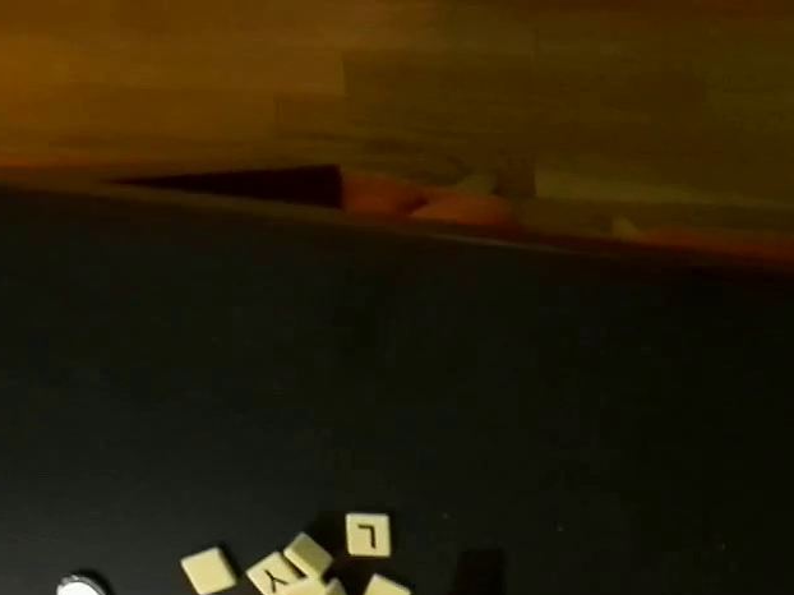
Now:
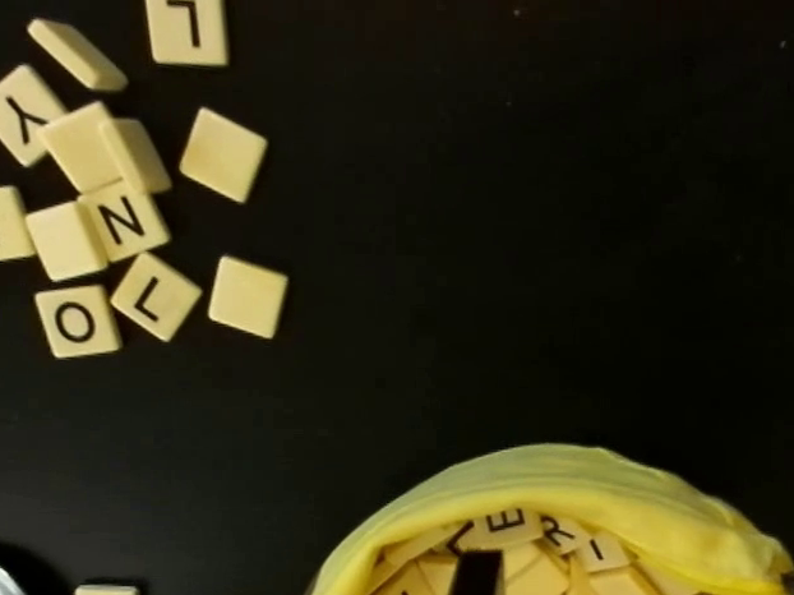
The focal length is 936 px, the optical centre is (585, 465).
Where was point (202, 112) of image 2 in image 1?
[374, 577]
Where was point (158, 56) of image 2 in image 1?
[352, 551]
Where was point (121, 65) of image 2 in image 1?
[333, 555]
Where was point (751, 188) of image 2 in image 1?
out of view
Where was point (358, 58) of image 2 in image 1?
[465, 553]
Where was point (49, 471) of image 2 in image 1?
out of view
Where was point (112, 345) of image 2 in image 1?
out of view
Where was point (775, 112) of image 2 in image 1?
[716, 588]
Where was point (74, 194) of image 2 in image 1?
out of view
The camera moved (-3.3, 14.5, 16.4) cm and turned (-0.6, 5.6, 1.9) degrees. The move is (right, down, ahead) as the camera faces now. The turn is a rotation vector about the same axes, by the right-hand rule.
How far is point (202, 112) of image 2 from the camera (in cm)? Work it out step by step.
Same point in image 1: (374, 577)
Lens distortion: small
Without the rotation = (374, 577) rotated by (0.6, -5.6, -1.9) degrees = (280, 579)
Disparity in y = 579 − 112 = 467 px
Pixels from centre = 579 − 465 = 114 px
Depth = (focal length × move down − pixels from centre × move ahead) ÷ disparity = (936 × 14.5 − 114 × 16.4) ÷ 467 = (13572 − 1869.6) ÷ 467 = 11702.4 ÷ 467 = 25.1 cm
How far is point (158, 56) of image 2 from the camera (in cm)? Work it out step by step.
Same point in image 1: (352, 551)
Lens distortion: small
Without the rotation = (352, 551) rotated by (0.6, -5.6, -1.9) degrees = (255, 553)
Disparity in y = 553 − 56 = 497 px
Pixels from centre = 553 − 465 = 88 px
Depth = (focal length × move down − pixels from centre × move ahead) ÷ disparity = (936 × 14.5 − 88 × 16.4) ÷ 497 = (13572 − 1443.2) ÷ 497 = 12128.8 ÷ 497 = 24.4 cm
